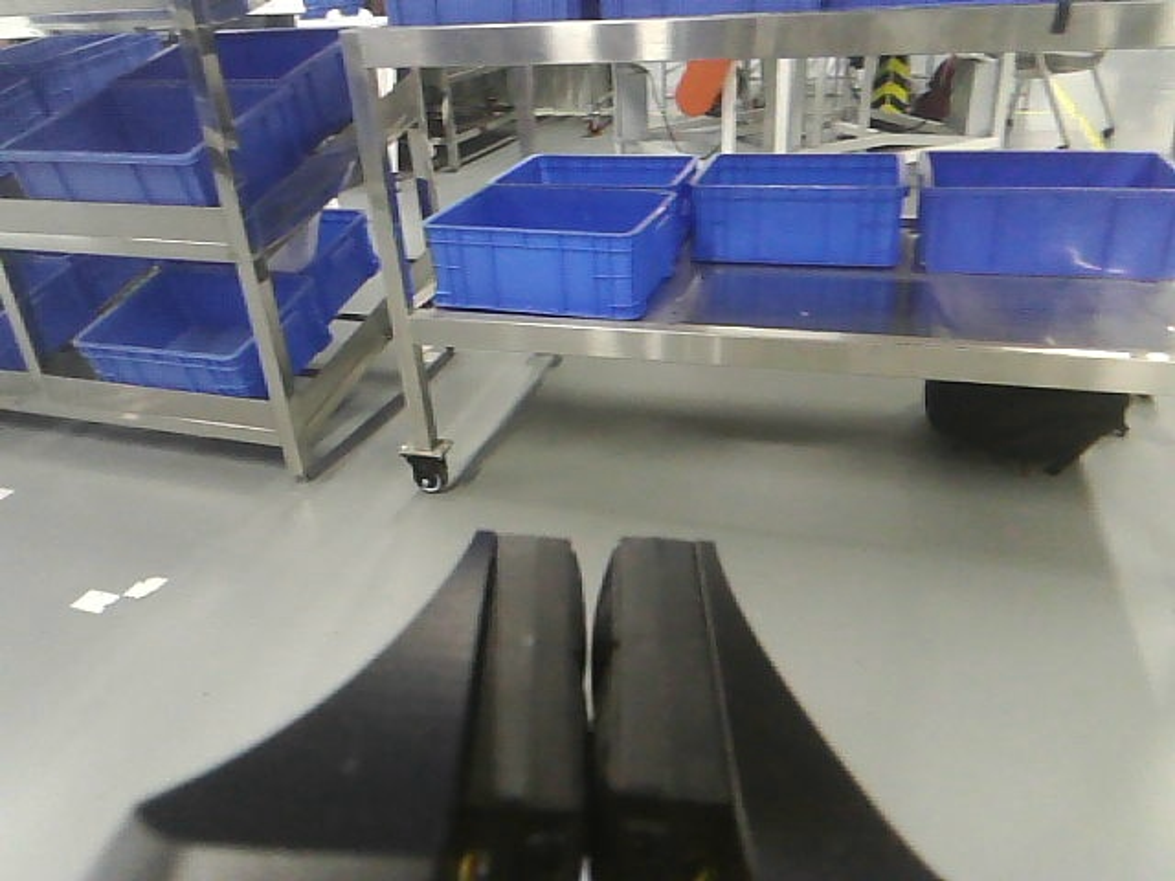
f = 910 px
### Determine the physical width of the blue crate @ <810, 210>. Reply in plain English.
Just about 1.2 feet.

